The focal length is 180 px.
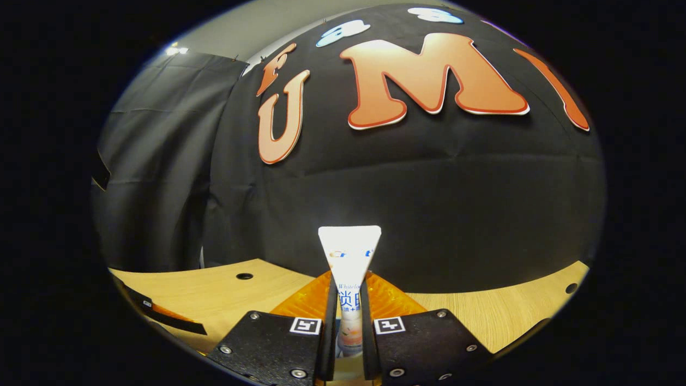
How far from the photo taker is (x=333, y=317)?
0.075m

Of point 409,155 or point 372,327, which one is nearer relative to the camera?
point 372,327

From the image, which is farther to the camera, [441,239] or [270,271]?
[270,271]

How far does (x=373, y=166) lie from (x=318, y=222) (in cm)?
18.1

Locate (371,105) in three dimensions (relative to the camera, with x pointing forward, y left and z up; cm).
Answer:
(29.2, -5.3, 19.0)

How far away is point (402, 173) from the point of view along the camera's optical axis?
10.67 inches

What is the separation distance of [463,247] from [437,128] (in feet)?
0.719

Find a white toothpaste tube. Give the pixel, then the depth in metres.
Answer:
[350,268], 0.123 metres

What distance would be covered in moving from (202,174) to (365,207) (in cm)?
72.8

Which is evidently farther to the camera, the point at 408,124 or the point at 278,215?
the point at 278,215

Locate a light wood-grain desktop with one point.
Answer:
[485, 312]

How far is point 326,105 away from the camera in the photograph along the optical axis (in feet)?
1.160

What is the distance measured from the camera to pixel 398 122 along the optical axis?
0.874 feet

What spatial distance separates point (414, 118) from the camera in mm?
251

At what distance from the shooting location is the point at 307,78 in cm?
39.7

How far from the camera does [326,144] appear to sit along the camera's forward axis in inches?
14.02

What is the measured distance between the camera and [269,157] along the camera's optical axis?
478mm

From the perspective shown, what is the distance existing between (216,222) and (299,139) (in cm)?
54.3

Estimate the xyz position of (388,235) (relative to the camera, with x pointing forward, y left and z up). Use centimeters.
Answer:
(28.6, -7.9, -8.4)
